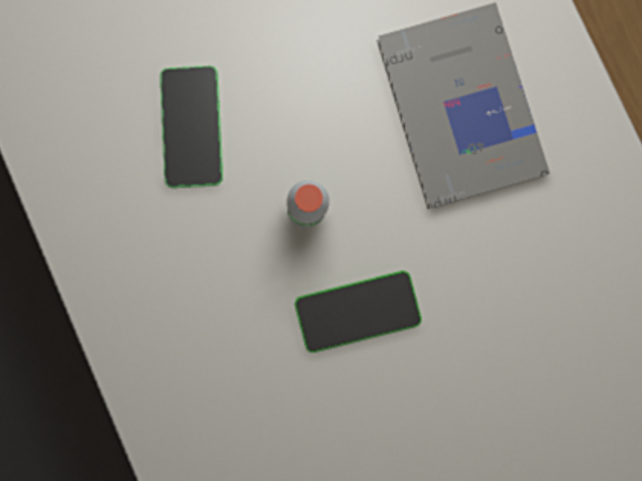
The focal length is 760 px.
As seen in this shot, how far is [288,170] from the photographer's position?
37.41 inches

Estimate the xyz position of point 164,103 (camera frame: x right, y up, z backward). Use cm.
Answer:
(-19.5, 17.2, -93.9)

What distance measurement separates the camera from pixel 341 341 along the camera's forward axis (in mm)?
935

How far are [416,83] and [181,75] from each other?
0.959 ft

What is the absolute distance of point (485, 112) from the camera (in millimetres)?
948

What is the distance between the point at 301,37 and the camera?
0.959 metres

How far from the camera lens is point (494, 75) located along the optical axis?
0.950 meters

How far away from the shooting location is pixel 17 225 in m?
1.457

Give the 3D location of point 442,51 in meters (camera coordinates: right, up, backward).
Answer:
(0.150, 0.234, -0.949)

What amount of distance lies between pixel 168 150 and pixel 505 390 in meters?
0.506

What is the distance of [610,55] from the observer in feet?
5.415

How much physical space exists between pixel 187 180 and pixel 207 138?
0.193 feet

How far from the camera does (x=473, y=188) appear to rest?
94.3 cm

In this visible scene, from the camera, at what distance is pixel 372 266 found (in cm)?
94.9

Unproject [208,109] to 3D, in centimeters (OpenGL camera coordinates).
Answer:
(-14.0, 16.4, -94.1)

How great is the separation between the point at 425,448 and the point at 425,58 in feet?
1.563

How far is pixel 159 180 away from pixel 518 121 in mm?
449

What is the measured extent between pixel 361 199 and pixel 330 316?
0.150 metres
